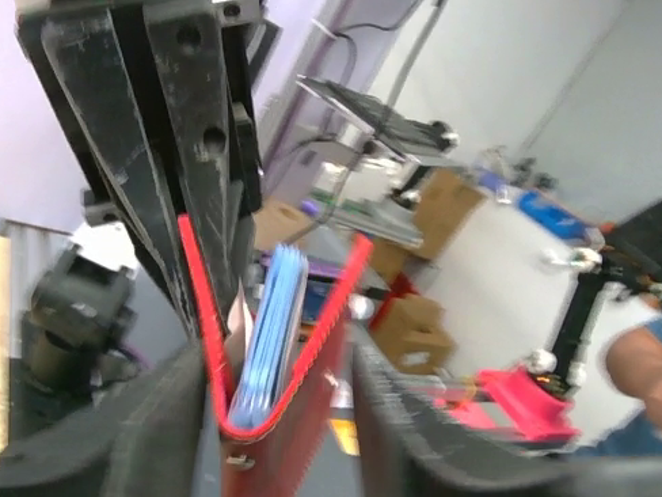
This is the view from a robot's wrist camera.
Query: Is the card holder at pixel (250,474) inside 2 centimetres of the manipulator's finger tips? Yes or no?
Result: no
